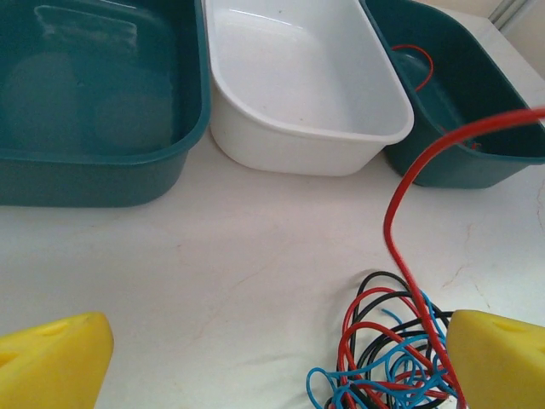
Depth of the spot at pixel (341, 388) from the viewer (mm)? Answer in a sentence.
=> From where the picture was taken, the spot at pixel (341, 388) is about 185 mm away.
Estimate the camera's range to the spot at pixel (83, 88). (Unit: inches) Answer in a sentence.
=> Measured from the camera, the spot at pixel (83, 88) is 9.9 in away.
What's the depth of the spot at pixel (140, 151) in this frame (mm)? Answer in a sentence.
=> The distance from the camera to the spot at pixel (140, 151) is 237 mm.
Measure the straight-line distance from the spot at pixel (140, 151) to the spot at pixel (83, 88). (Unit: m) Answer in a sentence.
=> The direct distance between the spot at pixel (140, 151) and the spot at pixel (83, 88) works out to 0.071 m.
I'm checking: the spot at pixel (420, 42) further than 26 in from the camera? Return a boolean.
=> False
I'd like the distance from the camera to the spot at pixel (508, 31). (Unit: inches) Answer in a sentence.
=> The distance between the lens and the spot at pixel (508, 31) is 27.4 in.
